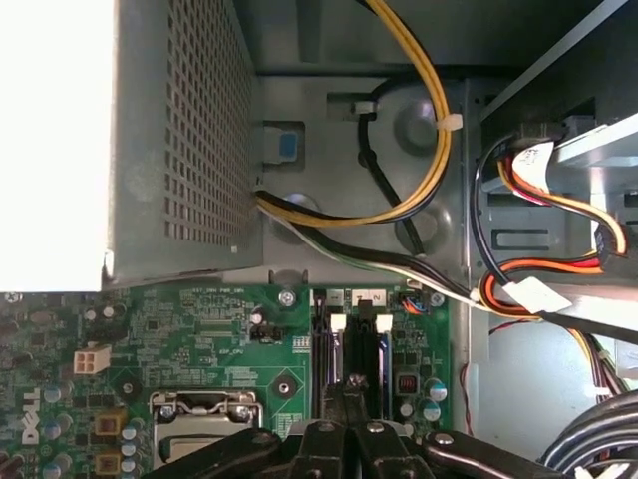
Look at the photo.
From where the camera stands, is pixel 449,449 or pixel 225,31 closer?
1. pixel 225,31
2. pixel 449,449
2
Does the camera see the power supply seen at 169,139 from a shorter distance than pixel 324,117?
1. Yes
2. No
1
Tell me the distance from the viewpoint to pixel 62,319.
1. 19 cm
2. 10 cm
1
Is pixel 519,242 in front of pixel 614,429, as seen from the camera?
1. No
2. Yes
1
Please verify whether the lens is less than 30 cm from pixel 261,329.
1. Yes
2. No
1
